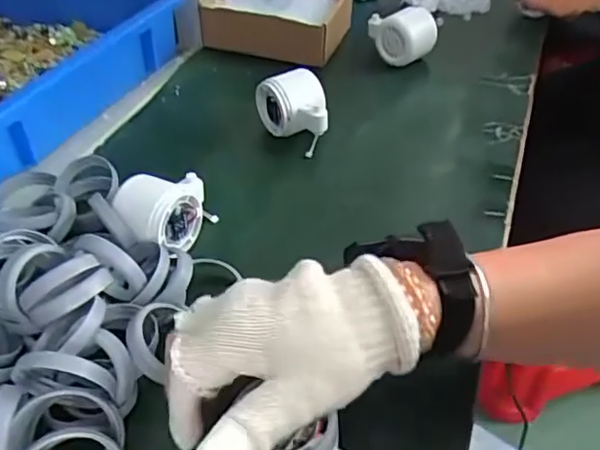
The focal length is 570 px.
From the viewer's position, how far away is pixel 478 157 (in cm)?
56.4

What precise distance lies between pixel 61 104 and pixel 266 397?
403mm

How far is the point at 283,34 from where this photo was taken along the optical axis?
720 millimetres

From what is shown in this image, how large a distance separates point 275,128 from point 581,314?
1.170ft

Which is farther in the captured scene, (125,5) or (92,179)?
(125,5)

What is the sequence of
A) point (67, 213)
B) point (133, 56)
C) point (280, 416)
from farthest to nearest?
point (133, 56) → point (67, 213) → point (280, 416)

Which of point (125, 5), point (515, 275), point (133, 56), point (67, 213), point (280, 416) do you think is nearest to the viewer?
point (280, 416)

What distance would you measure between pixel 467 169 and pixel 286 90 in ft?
0.627

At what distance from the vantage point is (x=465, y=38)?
845 millimetres

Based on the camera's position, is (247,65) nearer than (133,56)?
No

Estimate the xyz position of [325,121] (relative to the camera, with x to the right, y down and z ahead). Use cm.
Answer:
(2.5, -10.0, 56.0)

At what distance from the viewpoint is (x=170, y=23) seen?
2.392ft

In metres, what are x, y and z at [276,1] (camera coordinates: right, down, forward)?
(-0.033, -0.305, 0.800)

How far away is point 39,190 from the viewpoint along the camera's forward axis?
1.816 ft

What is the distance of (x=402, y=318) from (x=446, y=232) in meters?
0.064

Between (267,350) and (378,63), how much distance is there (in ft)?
1.739

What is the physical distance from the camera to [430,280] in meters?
0.298

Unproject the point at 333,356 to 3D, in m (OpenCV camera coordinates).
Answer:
(0.016, 0.065, 0.278)

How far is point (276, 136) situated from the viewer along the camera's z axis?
1.965 ft

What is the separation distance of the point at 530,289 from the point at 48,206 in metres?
0.392

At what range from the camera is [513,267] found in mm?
331

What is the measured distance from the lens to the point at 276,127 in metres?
0.592

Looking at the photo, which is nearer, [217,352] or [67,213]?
[217,352]
